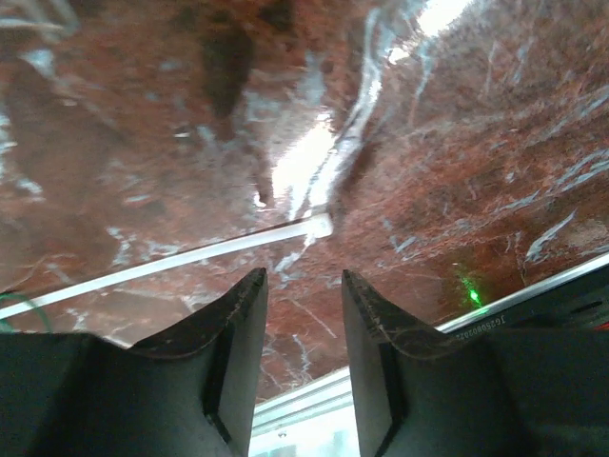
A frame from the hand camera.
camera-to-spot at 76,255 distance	0.172 meters
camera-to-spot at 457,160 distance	0.134 meters
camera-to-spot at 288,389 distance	0.325 meters
